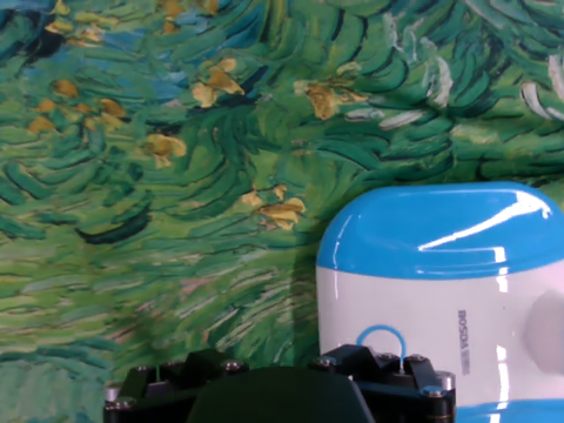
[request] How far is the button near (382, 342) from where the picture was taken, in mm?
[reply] 287 mm
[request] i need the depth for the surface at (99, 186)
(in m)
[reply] 0.289 m
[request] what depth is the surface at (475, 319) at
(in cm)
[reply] 29.2 cm
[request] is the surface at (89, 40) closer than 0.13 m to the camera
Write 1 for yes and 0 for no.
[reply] 0
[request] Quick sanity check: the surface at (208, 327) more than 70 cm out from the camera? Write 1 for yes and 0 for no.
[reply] 0
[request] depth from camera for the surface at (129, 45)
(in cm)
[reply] 29.6 cm
